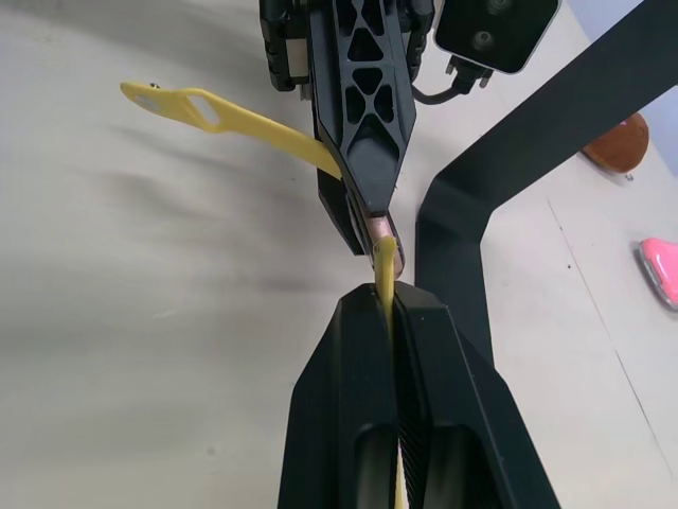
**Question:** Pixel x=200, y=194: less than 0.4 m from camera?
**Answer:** yes

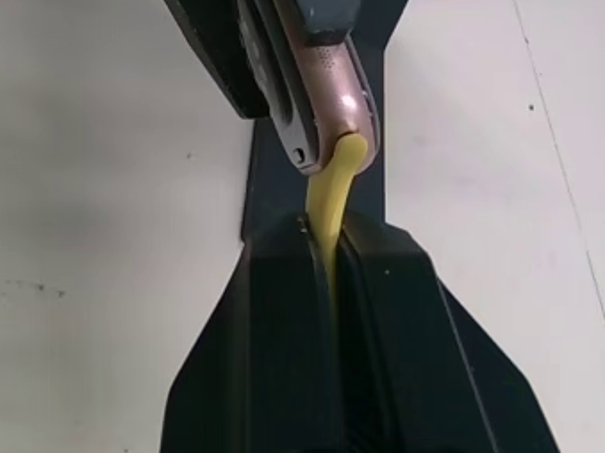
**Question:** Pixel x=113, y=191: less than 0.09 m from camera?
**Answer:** no

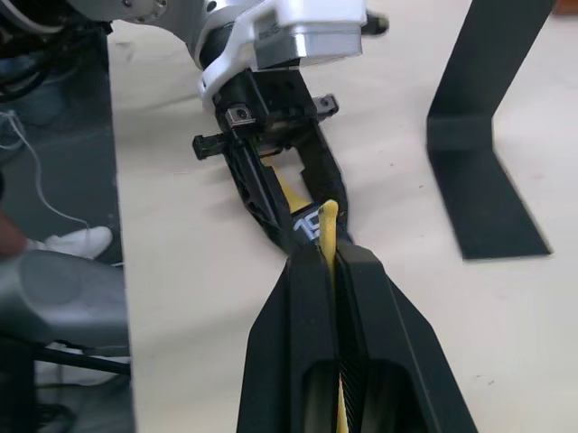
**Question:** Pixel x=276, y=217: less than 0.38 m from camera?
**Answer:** yes

